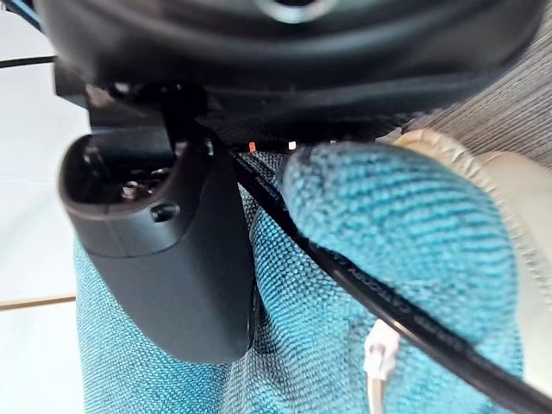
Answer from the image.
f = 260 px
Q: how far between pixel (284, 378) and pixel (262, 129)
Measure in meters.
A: about 0.079 m
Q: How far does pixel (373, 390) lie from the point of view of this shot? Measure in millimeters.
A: about 71 mm
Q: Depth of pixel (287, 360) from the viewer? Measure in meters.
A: about 0.084 m
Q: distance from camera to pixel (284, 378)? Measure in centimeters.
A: about 8.6 cm
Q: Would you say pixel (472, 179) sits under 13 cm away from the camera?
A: yes
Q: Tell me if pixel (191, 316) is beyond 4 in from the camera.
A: no
